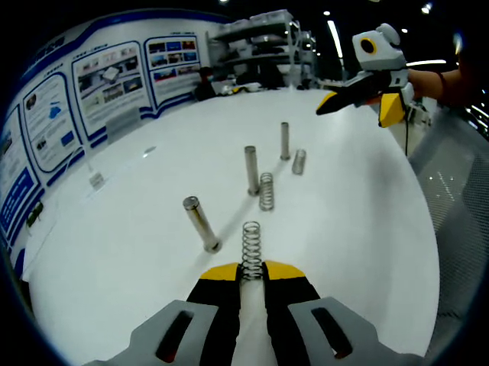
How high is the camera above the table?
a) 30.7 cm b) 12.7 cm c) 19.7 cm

b

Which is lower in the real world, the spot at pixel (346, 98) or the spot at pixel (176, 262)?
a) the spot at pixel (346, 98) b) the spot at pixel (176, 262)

b

